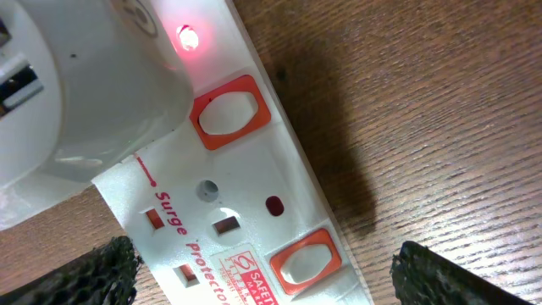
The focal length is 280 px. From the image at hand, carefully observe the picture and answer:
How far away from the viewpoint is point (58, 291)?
0.062 meters

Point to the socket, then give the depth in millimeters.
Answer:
(246, 195), 84 millimeters

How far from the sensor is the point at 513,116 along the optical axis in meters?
0.093

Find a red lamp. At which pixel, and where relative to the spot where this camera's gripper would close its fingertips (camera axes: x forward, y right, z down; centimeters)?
(186, 37), offset (-2.0, -2.2, -6.6)

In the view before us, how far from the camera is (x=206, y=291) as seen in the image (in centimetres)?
9.4

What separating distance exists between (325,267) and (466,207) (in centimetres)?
6.0

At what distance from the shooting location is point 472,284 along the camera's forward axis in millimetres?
63

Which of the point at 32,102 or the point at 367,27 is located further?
the point at 367,27

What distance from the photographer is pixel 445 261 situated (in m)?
0.075

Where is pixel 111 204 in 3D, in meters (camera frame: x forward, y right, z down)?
(0.092, -0.053, 0.018)

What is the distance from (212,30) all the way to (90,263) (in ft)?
0.232

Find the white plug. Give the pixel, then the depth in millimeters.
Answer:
(84,93), 48 millimeters

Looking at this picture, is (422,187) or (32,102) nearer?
(32,102)

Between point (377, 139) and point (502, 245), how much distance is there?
0.065 meters

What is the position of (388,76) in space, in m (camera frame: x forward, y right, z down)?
(0.094, 0.041, -0.026)

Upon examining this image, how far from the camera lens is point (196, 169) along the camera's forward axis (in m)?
0.083

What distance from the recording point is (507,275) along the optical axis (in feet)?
0.353

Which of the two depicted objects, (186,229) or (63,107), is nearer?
(63,107)

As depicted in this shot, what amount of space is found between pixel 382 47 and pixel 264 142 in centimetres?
5.2

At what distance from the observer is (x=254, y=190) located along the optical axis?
0.084 m
